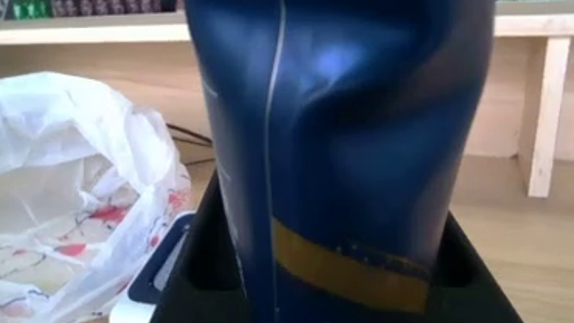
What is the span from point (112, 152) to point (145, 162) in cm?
5.8

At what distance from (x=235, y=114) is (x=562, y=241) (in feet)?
1.484

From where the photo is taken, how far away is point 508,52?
1.785 ft

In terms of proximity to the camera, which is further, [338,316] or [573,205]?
[573,205]

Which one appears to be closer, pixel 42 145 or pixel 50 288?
pixel 50 288

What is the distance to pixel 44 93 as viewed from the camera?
53.3cm

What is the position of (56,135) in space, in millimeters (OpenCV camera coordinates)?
(-260, -29, 563)

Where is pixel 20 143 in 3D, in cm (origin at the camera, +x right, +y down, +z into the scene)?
(-30.0, -2.0, 56.0)

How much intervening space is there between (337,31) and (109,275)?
39.2 centimetres

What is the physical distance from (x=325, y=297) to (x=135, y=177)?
0.486 metres

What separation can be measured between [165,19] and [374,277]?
0.599 meters

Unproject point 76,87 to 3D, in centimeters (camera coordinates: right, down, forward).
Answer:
(-21.8, -7.6, 51.8)

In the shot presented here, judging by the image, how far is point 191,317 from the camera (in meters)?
0.073

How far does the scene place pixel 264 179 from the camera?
0.182 ft

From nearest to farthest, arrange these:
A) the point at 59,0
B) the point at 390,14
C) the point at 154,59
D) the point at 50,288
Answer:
the point at 390,14, the point at 50,288, the point at 154,59, the point at 59,0

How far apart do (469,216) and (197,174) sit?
31.8cm

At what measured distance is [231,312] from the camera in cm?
7.4

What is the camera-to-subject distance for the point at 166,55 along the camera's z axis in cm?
67.3

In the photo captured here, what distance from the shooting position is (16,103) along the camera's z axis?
1.758ft

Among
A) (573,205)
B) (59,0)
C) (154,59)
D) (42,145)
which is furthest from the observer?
(59,0)

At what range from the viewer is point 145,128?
0.506m

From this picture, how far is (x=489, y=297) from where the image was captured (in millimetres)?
79
